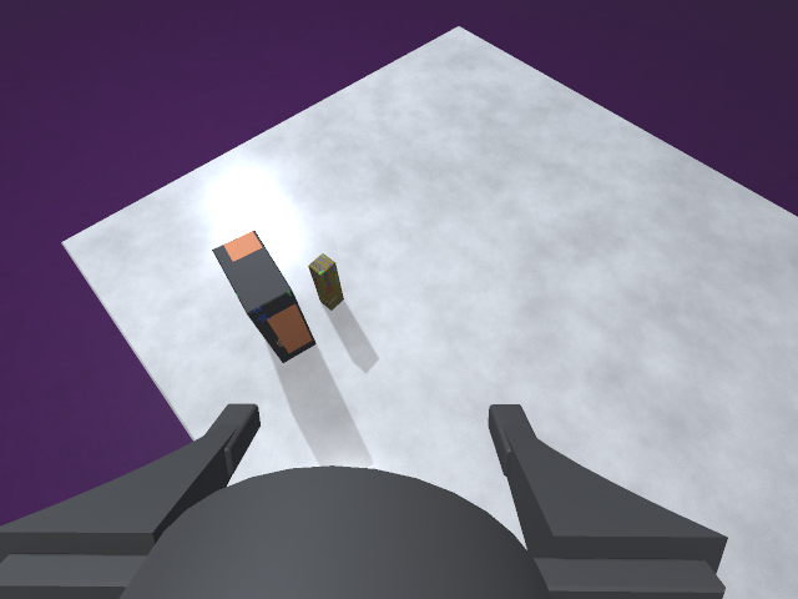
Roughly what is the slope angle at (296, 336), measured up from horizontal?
about 90 degrees
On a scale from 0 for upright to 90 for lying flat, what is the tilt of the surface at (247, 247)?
about 90 degrees
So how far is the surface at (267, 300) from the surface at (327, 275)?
about 6.6 cm
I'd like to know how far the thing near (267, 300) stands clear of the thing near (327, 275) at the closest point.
about 2.3 cm
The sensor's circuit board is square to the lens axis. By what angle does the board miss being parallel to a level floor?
about 28 degrees
